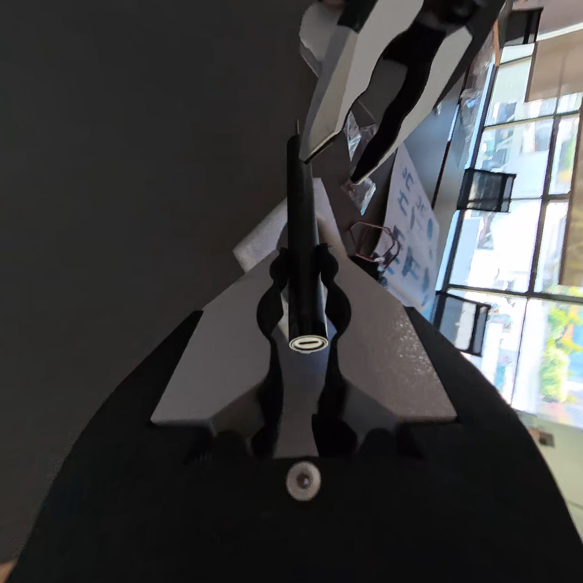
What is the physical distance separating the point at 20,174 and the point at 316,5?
172 millimetres

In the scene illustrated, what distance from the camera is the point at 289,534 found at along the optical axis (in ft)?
0.152

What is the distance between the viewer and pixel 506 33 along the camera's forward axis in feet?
8.249

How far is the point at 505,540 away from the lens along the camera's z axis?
0.044 m

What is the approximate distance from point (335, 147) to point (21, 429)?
12.55 inches

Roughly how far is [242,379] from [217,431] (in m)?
0.013

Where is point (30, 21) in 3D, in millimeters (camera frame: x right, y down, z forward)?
(-112, -117, 129)

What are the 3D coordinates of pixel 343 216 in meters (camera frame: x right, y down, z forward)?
(0.062, -0.088, 0.335)

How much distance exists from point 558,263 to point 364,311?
4028 millimetres

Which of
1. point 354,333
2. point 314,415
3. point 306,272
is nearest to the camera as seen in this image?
point 354,333

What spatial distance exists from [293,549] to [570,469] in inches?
146.67

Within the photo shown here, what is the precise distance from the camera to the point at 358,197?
1.130 feet

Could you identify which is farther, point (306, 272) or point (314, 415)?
point (314, 415)

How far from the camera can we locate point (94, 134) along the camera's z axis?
0.152 meters

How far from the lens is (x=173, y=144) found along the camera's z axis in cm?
18.1

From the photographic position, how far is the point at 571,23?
3.399m

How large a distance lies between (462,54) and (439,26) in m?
0.021

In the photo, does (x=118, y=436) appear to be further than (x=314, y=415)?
No

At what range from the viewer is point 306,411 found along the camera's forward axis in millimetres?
337

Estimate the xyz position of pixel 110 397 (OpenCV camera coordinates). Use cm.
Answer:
(-4.1, 2.4, 7.3)

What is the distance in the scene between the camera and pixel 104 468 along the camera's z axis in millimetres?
60

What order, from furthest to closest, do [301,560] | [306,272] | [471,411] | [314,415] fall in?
[314,415] > [306,272] > [471,411] > [301,560]
